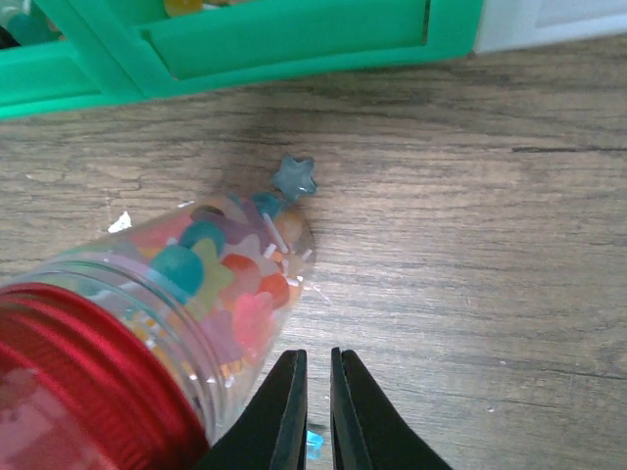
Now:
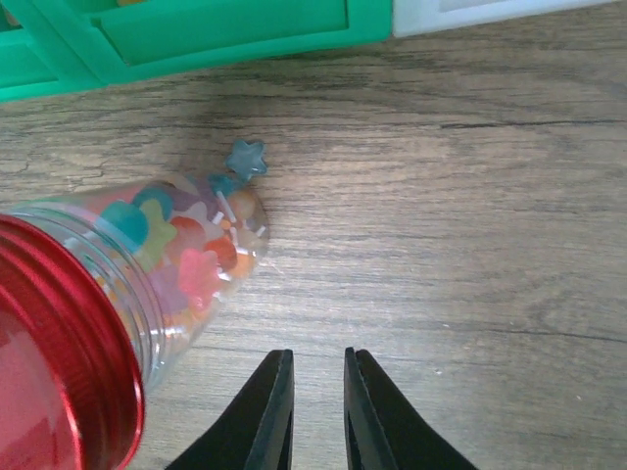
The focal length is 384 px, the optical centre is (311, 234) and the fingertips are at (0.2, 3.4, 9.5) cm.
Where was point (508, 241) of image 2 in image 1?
[580, 277]
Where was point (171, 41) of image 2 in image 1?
[225, 55]
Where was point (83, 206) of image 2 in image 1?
[130, 252]
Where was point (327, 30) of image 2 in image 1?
[400, 46]
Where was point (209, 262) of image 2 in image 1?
[264, 307]
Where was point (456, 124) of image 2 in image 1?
[530, 148]
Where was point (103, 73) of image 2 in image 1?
[148, 87]
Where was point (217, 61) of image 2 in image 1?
[274, 76]
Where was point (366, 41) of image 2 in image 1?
[443, 58]
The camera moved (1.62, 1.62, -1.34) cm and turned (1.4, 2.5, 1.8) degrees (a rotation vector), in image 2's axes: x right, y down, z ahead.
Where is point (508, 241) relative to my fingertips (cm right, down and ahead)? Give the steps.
Match in image 1: (580, 277)
Lens distortion: small
With the camera's turn undone = (580, 277) rotated by (-1.4, -2.5, -1.8) degrees = (558, 277)
Parallax in x = 558 - 508 = 50 px
Pixels from centre = 558 - 311 = 247 px
Depth = (focal length · move right - pixels from centre · move ahead) / parallax = (384 · 1.62 - 247 · (-1.34)) / 50 = (622.08 - (-330.98)) / 50 = 953.06 / 50 = 19.1 cm
Right of the camera = (x - centre x) · depth / focal length = (508 - 311) · 19.1 / 384 = 9.8 cm
Down from the camera = (y - centre y) · depth / focal length = (241 - 234) · 19.1 / 384 = 0.3 cm
From the fingertips = (right, down, depth) - fingertips = (9.8, 0.3, 19.1) - (0.2, 3.4, 9.5) = (9.6, -3.1, 9.6) cm
Would the fingertips close on that exact spot? no
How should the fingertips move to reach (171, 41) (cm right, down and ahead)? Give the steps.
Match in image 1: (225, 55)
Lens distortion: small
With the camera's turn undone = (225, 55) rotated by (-1.4, -2.5, -1.8) degrees = (203, 67)
Parallax in x = 203 - 171 = 32 px
Pixels from centre = 203 - 311 = -108 px
Depth = (focal length · move right - pixels from centre · move ahead) / parallax = (384 · 1.62 - (-108) · (-1.34)) / 32 = (622.08 - 144.72) / 32 = 477.36 / 32 = 14.9 cm
Right of the camera = (x - centre x) · depth / focal length = (171 - 311) · 14.9 / 384 = -5.4 cm
Down from the camera = (y - centre y) · depth / focal length = (41 - 234) · 14.9 / 384 = -7.5 cm
From the fingertips = (right, down, depth) - fingertips = (-5.4, -7.5, 14.9) - (0.2, 3.4, 9.5) = (-5.6, -10.9, 5.4) cm
Would the fingertips close on that exact spot? no
